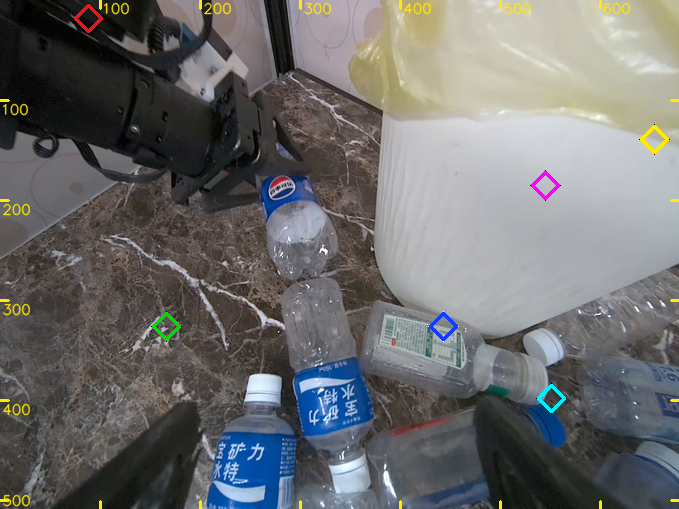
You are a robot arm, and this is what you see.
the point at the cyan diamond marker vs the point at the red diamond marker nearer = The point at the red diamond marker
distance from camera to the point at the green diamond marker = 32 centimetres
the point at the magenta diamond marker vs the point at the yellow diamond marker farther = The point at the magenta diamond marker
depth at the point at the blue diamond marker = 26 centimetres
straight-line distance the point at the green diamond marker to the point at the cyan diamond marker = 41 centimetres
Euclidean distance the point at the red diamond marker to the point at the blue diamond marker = 31 centimetres
